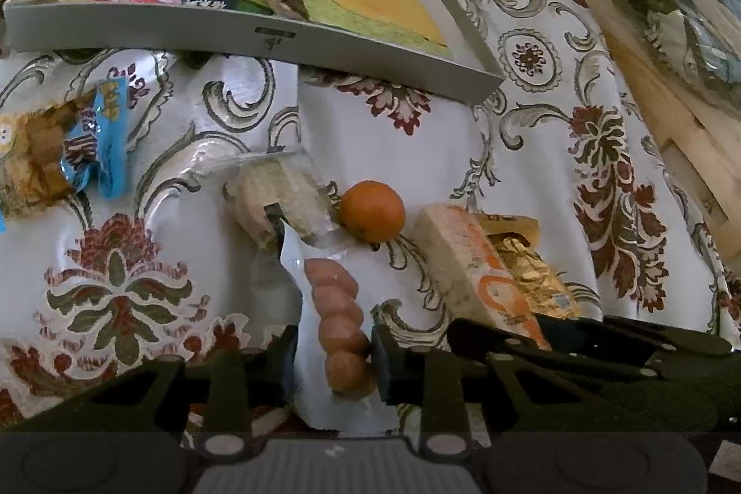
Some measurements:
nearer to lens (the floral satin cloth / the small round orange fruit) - The small round orange fruit
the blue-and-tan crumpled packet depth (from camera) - 5.4 inches
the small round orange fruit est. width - 1.5 inches
